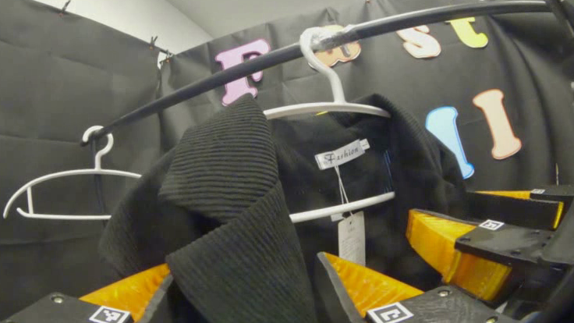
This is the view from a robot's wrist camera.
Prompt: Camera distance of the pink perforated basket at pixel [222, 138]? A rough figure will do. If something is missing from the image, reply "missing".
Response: missing

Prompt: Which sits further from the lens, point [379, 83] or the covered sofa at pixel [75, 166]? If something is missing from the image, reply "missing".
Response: missing

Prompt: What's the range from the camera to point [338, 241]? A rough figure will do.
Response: 22 cm

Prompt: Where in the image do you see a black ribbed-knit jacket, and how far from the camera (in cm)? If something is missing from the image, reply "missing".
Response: [235, 225], 11 cm

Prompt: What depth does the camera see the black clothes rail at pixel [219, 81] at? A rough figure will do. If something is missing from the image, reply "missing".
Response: 28 cm

